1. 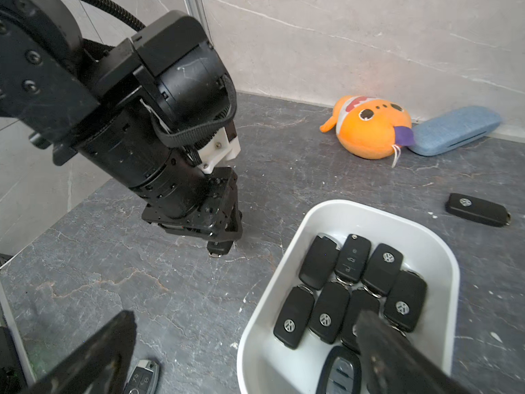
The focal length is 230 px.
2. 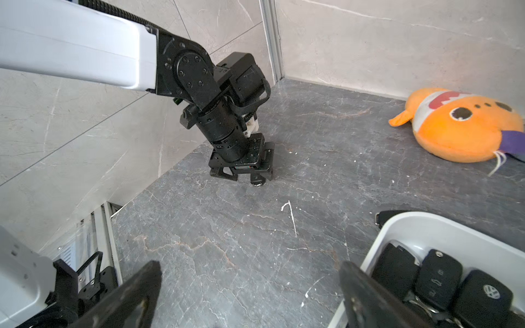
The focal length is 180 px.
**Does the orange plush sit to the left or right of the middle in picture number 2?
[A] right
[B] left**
A

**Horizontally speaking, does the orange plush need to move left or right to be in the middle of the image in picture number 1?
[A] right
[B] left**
B

